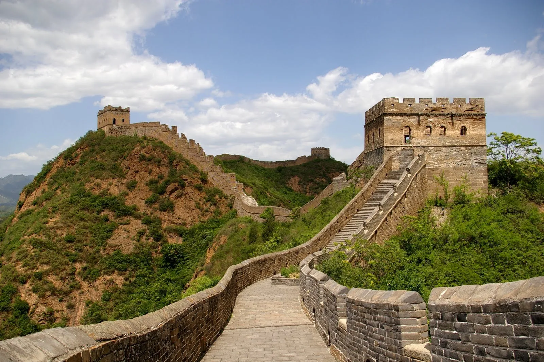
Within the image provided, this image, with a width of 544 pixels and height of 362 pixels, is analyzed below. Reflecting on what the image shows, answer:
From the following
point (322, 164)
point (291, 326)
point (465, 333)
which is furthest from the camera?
point (322, 164)

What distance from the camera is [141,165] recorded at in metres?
37.8

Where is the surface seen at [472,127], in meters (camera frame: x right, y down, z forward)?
(10.64, -2.82, 22.38)

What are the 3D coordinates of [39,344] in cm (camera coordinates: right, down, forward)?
(-180, 127, 327)

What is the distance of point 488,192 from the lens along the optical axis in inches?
866

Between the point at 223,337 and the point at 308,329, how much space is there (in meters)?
2.09

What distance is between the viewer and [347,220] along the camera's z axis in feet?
67.1

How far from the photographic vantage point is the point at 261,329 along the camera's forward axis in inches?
409

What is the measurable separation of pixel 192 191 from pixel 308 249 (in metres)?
19.3

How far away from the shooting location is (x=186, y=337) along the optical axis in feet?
23.8

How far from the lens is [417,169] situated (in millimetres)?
21359

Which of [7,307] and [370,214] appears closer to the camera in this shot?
[370,214]

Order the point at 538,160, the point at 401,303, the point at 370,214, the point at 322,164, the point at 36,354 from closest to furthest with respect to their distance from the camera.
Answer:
the point at 36,354 < the point at 401,303 < the point at 370,214 < the point at 538,160 < the point at 322,164

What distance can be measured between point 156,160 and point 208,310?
3024 cm

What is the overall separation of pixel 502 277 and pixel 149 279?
23.5m

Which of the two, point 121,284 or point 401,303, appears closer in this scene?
point 401,303

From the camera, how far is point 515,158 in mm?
23062

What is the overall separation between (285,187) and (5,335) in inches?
1455

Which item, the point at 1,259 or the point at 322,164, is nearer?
the point at 1,259

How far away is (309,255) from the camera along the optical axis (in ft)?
52.4

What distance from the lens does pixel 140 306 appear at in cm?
2680

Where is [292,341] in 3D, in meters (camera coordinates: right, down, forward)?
(0.44, 3.51, 9.23)

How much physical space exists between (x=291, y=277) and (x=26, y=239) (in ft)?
76.3
